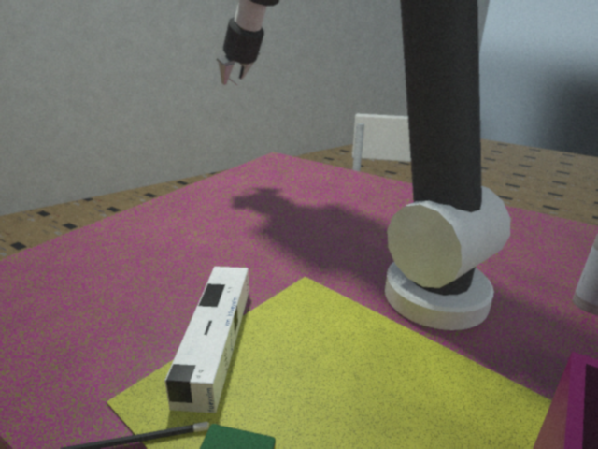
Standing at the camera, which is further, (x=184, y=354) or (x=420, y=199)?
(x=420, y=199)

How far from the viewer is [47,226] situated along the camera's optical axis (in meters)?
2.52

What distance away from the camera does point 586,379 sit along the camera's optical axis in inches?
12.73

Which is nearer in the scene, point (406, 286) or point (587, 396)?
point (587, 396)

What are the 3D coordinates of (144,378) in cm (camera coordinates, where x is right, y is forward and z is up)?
(-16.4, 45.2, -16.3)

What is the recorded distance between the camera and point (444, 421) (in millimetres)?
412

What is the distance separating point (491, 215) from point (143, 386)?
440 millimetres

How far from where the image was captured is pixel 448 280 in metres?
0.49

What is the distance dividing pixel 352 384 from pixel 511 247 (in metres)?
0.43

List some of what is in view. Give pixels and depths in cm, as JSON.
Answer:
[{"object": "box", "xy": [208, 343], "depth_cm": 44.3}]

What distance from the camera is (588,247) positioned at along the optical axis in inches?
28.78

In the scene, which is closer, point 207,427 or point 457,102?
point 207,427

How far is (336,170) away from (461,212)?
1.910 feet

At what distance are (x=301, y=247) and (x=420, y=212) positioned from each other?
258 mm

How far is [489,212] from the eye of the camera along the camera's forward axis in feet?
1.69

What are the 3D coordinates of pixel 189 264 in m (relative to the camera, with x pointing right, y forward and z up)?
(-0.170, 0.658, -0.061)

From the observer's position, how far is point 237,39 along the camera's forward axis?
0.73 meters

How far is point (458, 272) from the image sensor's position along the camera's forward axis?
48.4 centimetres
